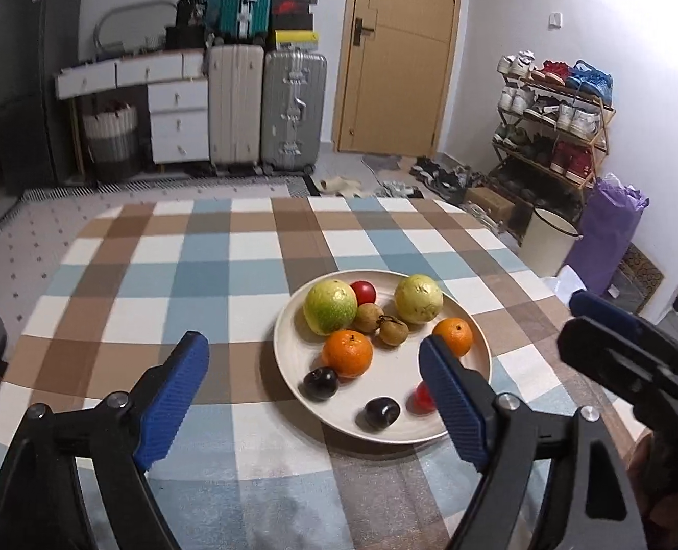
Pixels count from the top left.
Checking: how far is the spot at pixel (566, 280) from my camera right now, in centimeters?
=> about 109.8 centimeters
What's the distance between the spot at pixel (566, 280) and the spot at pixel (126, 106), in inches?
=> about 95.6 inches
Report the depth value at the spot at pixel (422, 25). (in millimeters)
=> about 1758 millimeters
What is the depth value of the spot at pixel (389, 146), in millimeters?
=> about 2366 millimeters
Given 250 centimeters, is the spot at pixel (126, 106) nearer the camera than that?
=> yep
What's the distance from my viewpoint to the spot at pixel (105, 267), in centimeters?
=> about 31.1 centimeters
